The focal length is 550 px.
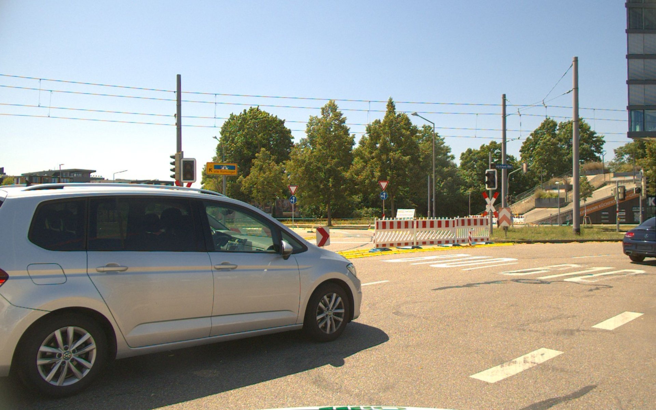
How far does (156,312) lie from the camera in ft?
15.6

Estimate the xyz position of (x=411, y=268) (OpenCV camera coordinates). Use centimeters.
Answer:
(191, 155, 1345)

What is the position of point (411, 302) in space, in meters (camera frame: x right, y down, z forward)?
(1.23, 1.50, 8.60)

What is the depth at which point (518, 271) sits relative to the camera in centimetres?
1328

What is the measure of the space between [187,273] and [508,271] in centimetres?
980

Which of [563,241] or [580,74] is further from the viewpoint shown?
[580,74]

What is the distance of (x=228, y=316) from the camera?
17.5 feet

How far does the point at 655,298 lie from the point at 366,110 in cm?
2377

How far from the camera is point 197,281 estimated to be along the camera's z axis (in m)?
5.03

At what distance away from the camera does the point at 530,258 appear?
55.1 ft

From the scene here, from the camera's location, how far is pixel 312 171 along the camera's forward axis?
191 feet

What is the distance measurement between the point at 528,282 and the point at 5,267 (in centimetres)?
969

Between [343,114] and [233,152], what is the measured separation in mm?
23508

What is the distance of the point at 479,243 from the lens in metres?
22.3

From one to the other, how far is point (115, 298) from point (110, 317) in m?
0.15

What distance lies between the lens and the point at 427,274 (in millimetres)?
12324

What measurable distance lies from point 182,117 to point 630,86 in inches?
2213

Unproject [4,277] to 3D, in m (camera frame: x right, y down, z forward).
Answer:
(-2.39, 0.53, 4.00)

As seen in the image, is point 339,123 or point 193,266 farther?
point 339,123

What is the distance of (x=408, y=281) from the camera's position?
11149mm

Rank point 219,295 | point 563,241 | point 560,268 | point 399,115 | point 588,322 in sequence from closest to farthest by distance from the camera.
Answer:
point 219,295
point 588,322
point 560,268
point 563,241
point 399,115

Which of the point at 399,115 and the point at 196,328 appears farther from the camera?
the point at 399,115

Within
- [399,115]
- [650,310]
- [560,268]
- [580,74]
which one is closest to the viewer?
[650,310]
